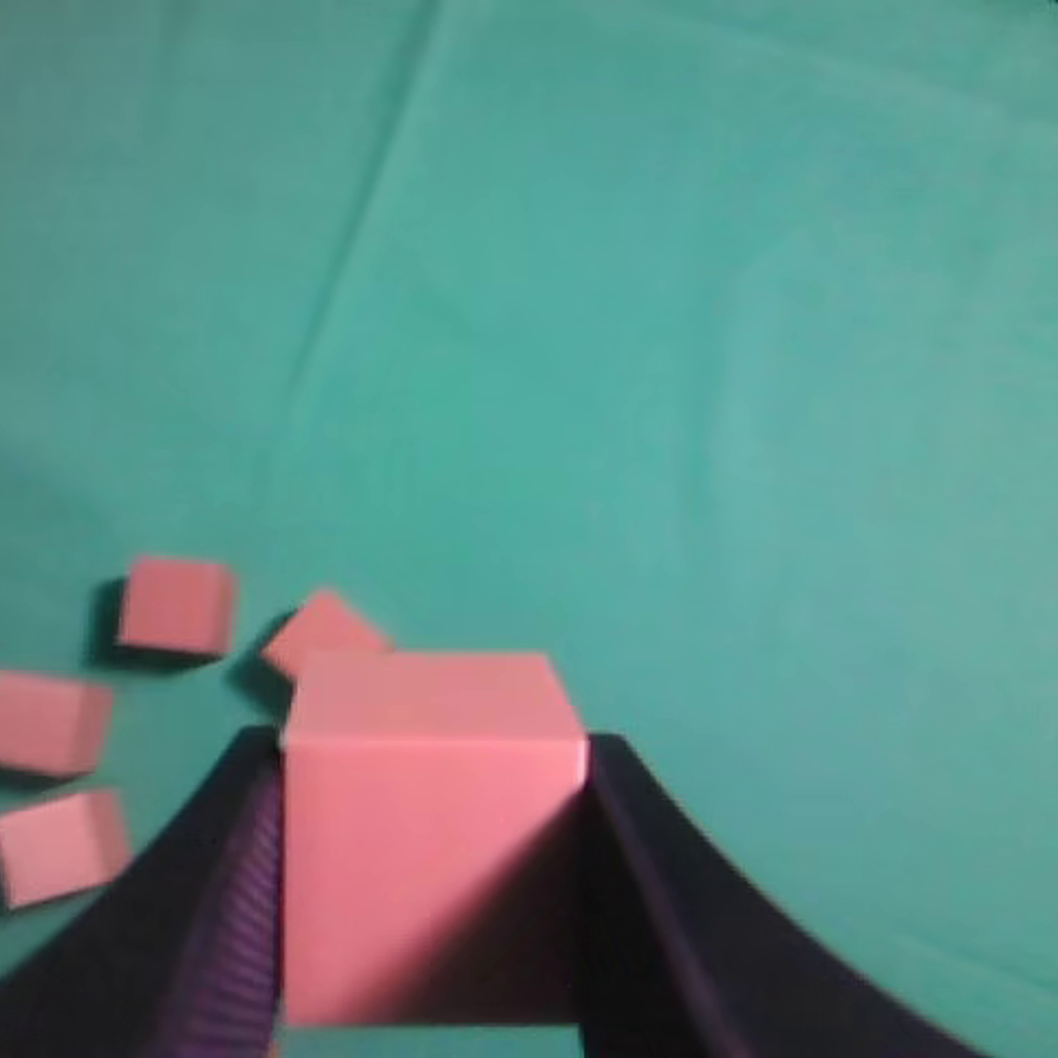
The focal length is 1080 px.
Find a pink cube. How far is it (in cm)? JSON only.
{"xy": [437, 765], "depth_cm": 10.6}
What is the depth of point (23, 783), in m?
0.381
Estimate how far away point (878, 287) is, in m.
0.415
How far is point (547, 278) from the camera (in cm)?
42.1
